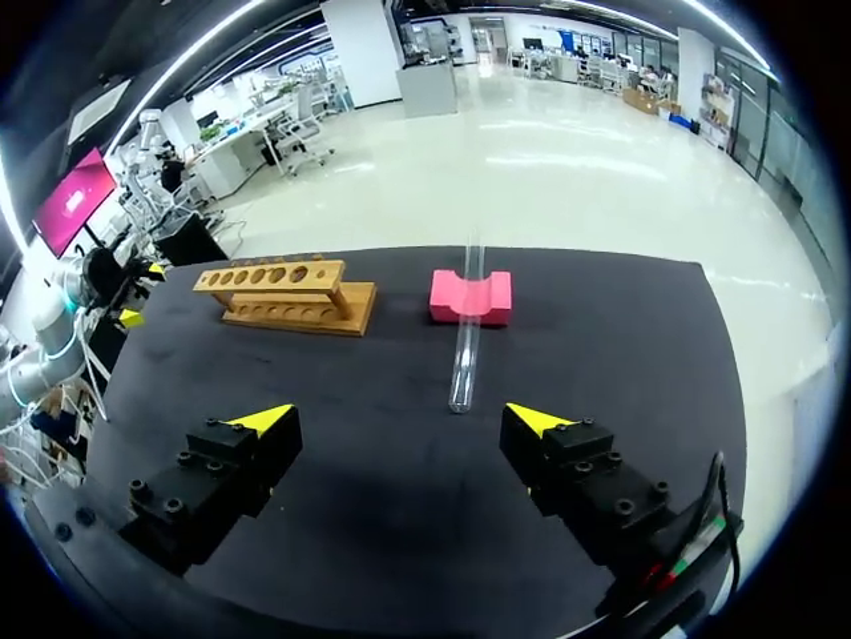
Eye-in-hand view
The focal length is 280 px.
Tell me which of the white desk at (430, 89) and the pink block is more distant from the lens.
the white desk
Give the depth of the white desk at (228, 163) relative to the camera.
around 271.7 centimeters
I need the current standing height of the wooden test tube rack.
around 8.4 centimeters
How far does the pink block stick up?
around 3.7 centimeters
